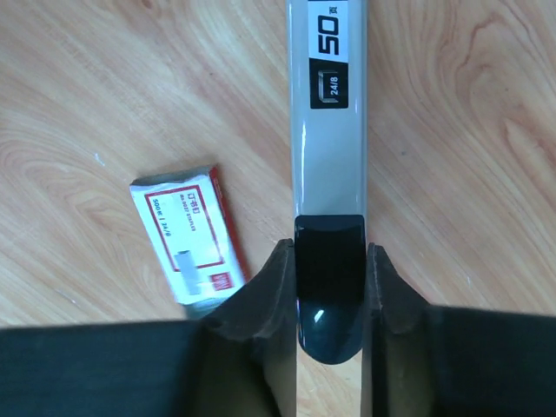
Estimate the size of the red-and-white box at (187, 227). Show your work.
True span ≈ 6.7 cm
Endpoints: (172, 174), (208, 299)
Span in the image = sqrt((208 - 172)^2 + (299 - 174)^2) = 130 px
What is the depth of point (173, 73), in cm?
16.1
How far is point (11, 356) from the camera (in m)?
0.032
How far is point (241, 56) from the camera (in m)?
0.159
